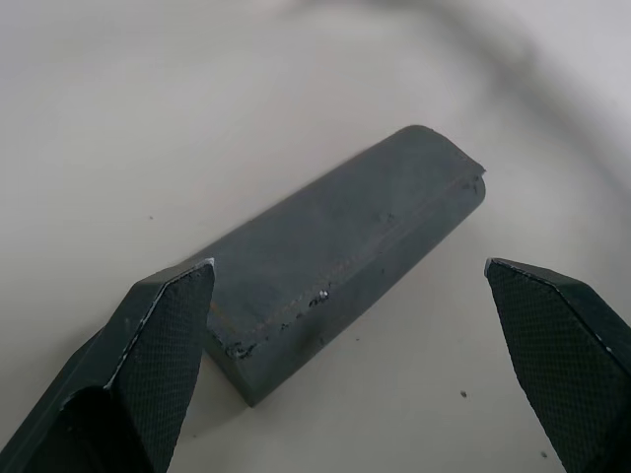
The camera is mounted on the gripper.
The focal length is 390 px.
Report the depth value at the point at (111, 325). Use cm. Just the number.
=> 6
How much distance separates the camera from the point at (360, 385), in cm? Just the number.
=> 14
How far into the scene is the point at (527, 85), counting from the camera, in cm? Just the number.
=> 27
